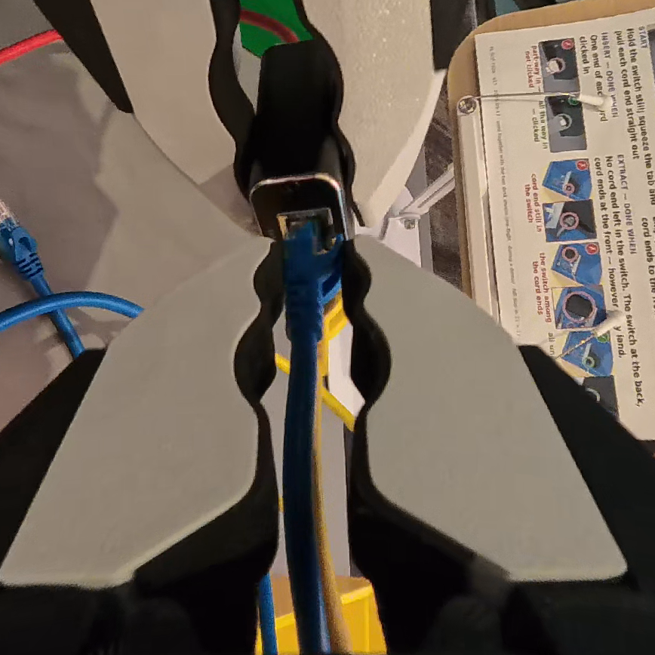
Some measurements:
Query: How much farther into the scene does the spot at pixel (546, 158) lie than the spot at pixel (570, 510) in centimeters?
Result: approx. 33.1 cm
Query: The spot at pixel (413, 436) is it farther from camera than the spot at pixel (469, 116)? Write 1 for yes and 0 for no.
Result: 0
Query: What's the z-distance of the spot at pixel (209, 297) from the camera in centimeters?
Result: approx. 10.8 cm
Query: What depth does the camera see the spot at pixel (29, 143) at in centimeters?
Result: approx. 30.0 cm
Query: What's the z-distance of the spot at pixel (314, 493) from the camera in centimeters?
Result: approx. 11.3 cm
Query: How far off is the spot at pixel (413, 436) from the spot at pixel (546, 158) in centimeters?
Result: approx. 37.3 cm
